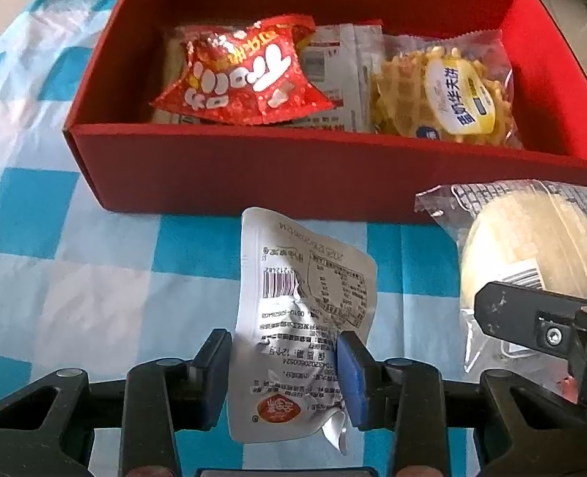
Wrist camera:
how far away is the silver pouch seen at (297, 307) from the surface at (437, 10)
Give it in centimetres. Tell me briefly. Looks like 27.3 centimetres.
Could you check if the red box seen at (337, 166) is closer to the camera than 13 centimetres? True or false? false
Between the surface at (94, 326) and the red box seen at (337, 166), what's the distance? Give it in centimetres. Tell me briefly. Roughly 13.9 centimetres.
